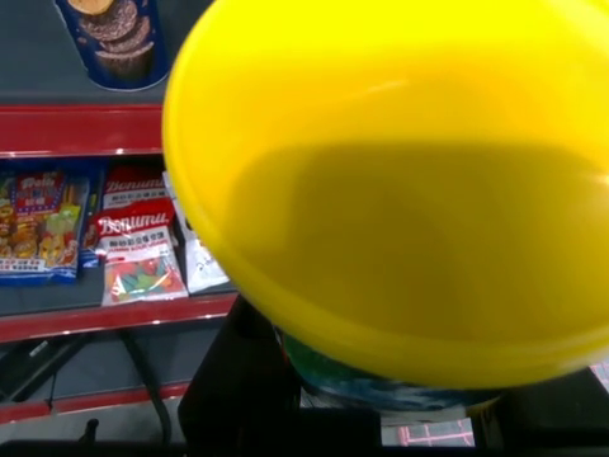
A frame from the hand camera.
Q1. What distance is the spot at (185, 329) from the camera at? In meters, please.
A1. approx. 1.071 m

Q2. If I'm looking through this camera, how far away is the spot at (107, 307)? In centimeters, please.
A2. approx. 68.1 cm

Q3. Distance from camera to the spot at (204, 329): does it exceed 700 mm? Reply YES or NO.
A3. YES

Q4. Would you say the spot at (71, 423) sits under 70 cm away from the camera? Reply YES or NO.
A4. NO

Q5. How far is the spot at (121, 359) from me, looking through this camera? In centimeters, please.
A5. approx. 102.9 cm

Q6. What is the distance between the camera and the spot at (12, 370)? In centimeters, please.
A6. approx. 96.8 cm

